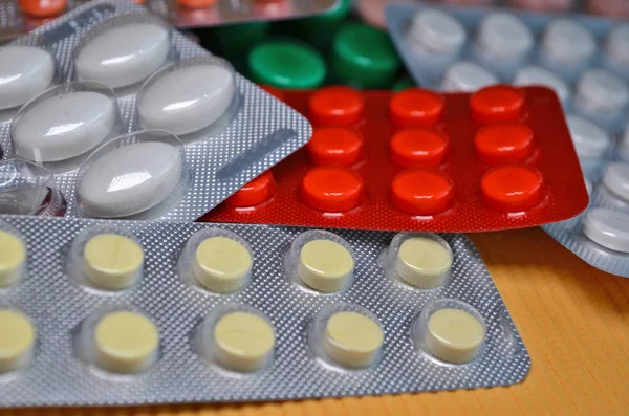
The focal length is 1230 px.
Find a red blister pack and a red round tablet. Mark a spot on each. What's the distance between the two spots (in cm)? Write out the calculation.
Red blister pack: at (421, 163), depth ≈ 18.8 cm
Red round tablet: at (423, 191), depth ≈ 18.0 cm
Offset across the image ≈ 0.4 cm
Depth offset = 18.8 - 18.0 = 0.8 cm
Straight-line distance = √(offset across the image² + depth offset²) = √(0.4² + 0.8²) = 0.9 cm
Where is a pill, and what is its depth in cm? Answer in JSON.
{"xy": [64, 126], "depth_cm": 17.5}
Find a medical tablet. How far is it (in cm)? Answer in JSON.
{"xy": [123, 55], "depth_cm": 18.7}
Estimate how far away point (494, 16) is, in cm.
22.5
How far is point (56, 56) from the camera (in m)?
0.19
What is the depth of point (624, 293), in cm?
18.4
